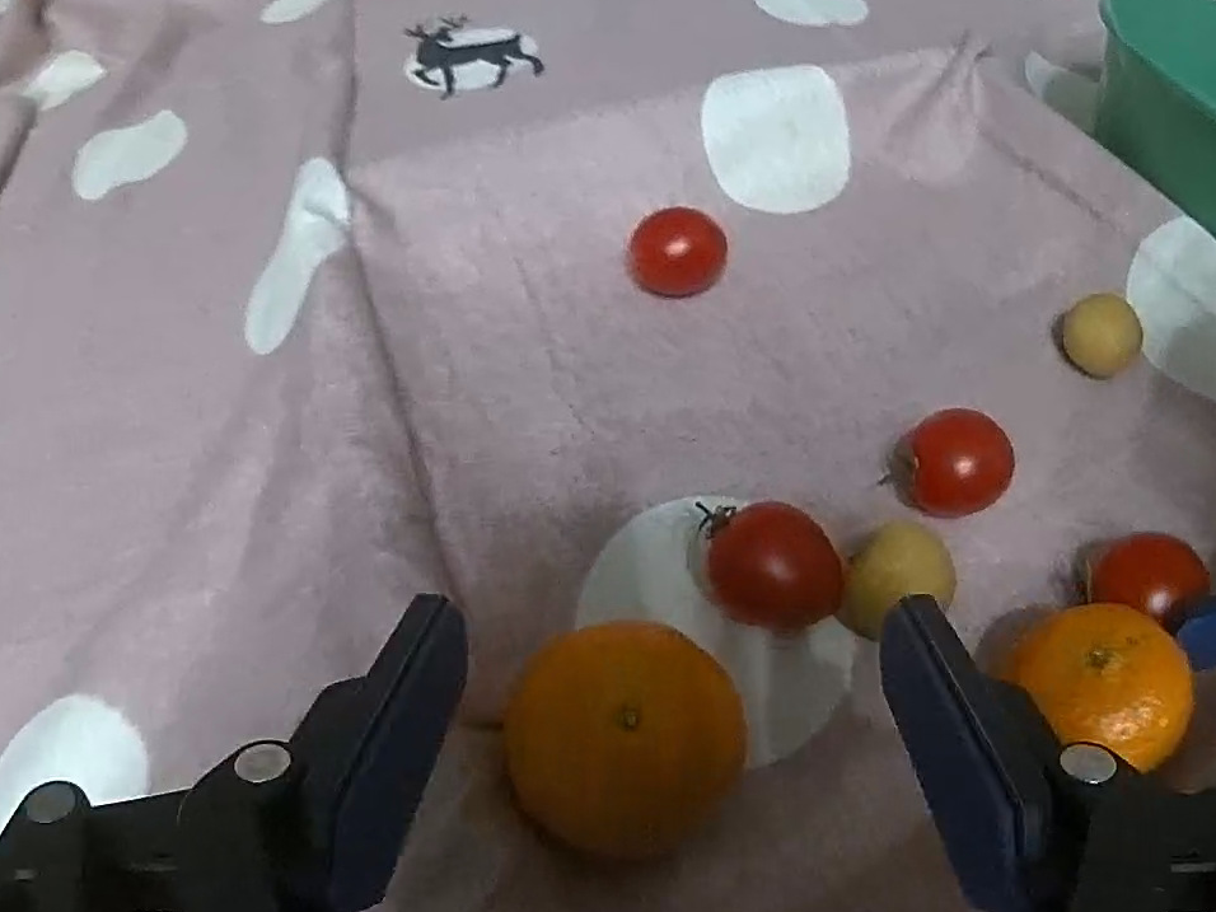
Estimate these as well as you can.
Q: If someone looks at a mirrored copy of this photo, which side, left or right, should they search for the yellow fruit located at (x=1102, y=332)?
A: left
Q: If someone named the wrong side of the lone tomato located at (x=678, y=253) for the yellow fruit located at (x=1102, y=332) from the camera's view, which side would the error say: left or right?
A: left
